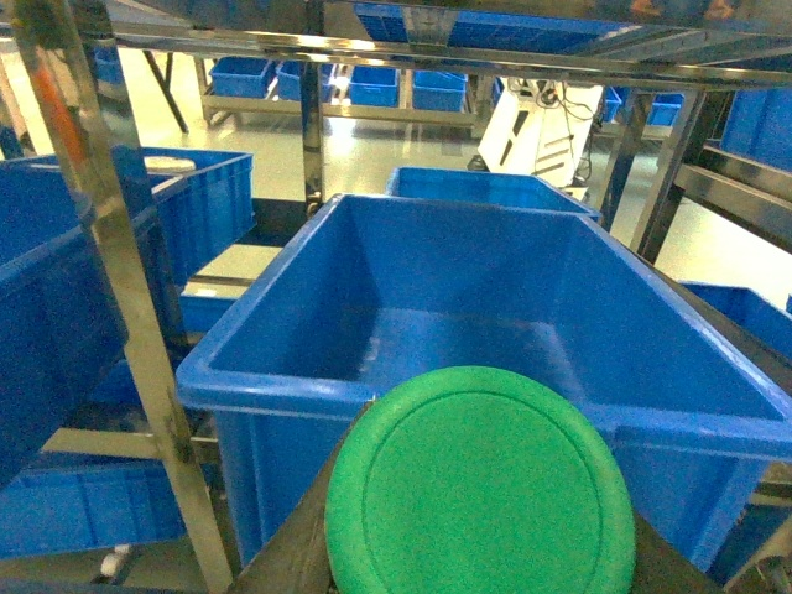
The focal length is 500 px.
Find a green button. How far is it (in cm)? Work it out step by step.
Location: (482, 489)
Endpoints: (329, 480), (624, 480)
Size in pixels = 624 - 329 = 295 px
Physical size ≈ 4.0 cm
Depth = focal length · physical size / size in pixels = 500 · 4.0 / 295 = 6.8 cm
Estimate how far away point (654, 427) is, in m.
0.254
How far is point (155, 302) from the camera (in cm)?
39.0
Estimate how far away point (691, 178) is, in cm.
96.3
